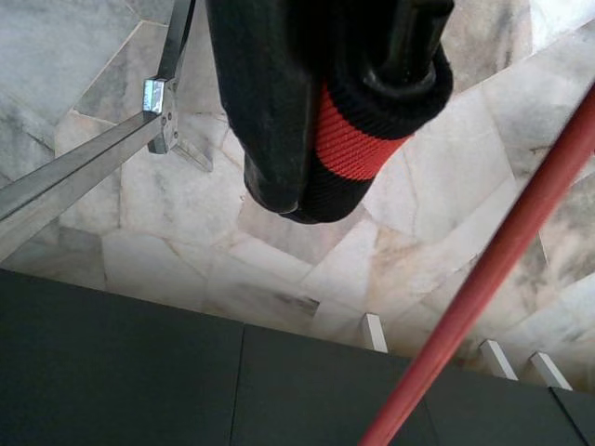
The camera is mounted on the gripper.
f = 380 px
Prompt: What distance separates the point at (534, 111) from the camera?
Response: 757mm

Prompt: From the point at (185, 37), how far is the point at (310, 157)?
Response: 589mm

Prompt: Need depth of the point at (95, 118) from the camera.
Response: 808mm

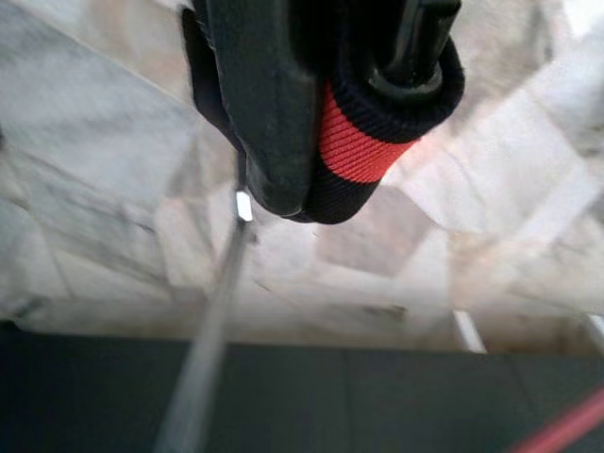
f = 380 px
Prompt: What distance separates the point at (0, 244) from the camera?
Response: 894mm

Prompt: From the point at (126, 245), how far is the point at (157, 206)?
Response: 125mm

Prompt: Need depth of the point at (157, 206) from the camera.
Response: 968mm

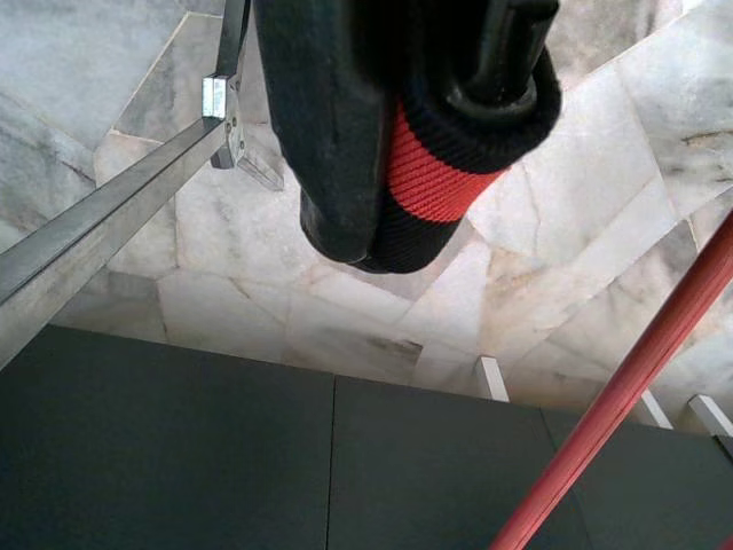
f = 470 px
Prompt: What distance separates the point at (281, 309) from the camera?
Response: 841mm

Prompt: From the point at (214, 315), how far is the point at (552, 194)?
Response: 640mm

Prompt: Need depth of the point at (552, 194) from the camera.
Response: 810mm

